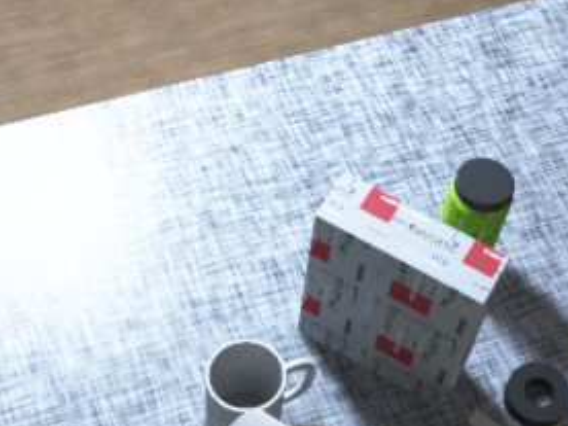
Going straight from the spot at pixel (x=422, y=394) to the mug located at (x=247, y=383) covers 0.177 metres.
Relative to the camera, the spot at pixel (x=328, y=114) is deeper than the spot at pixel (x=355, y=276) by 0.300 metres.
The depth of the spot at pixel (x=338, y=161) exceeds that of the mug located at (x=247, y=383) by 0.185 metres.
The camera is separated from the spot at pixel (x=301, y=357) by 1.216 metres.
The camera is separated from the spot at pixel (x=383, y=340) by 1.151 metres.
